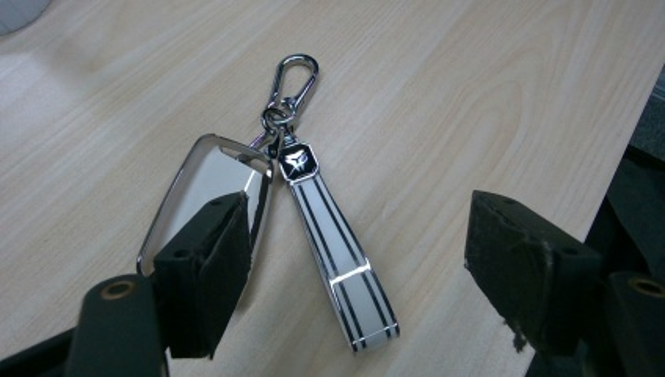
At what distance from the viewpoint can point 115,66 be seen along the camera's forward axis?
0.175m

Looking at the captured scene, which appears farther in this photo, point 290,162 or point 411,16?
point 411,16

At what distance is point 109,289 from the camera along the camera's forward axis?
0.063 m

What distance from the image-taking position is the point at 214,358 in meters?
0.125

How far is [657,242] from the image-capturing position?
253mm

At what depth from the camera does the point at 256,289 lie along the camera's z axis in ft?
0.445

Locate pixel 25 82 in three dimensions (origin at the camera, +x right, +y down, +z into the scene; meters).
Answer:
(-0.153, -0.053, 0.168)

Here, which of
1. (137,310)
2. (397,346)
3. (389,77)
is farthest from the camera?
(389,77)

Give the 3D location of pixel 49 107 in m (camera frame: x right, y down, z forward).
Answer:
(-0.137, -0.039, 0.163)

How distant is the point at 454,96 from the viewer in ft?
0.586

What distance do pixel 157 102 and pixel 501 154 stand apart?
171 mm

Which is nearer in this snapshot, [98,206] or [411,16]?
[98,206]

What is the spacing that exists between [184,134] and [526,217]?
0.146 meters

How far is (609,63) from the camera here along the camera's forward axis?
7.63 inches

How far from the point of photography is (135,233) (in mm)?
142

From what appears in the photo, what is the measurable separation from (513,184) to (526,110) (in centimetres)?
4.6

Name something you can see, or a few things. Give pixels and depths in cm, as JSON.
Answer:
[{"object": "key fob", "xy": [201, 179], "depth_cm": 14.1}]
